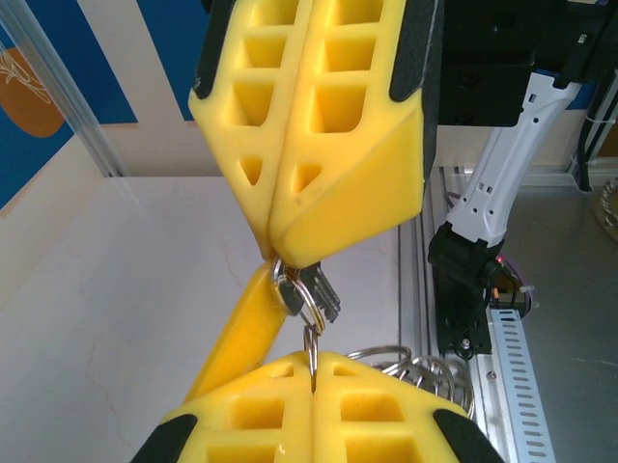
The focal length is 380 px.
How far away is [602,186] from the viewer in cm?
70.1

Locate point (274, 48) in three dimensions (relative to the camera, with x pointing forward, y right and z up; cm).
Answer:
(8.5, -0.8, 4.1)

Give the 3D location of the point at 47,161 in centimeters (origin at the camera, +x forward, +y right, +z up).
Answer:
(76.8, -53.5, 14.2)

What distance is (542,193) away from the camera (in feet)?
2.327

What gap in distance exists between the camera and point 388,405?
71 millimetres

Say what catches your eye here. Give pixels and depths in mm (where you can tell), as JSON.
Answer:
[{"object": "keyring", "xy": [314, 347]}, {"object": "yellow tag", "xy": [239, 329], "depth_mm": 81}, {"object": "keys", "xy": [310, 291]}]

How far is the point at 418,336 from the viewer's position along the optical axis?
0.555 meters

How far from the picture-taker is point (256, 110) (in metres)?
0.086

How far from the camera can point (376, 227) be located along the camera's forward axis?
0.083 meters

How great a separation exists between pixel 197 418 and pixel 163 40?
2.535 ft

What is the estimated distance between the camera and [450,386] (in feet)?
1.631

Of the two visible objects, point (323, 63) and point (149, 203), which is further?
point (149, 203)

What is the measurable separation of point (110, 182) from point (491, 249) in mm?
842

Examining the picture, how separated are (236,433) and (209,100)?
0.067 meters

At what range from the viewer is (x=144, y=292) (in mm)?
669

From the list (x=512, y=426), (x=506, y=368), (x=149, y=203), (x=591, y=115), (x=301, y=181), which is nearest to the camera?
(x=301, y=181)

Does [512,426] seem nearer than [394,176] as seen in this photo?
No

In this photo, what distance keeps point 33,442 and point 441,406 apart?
0.656 m
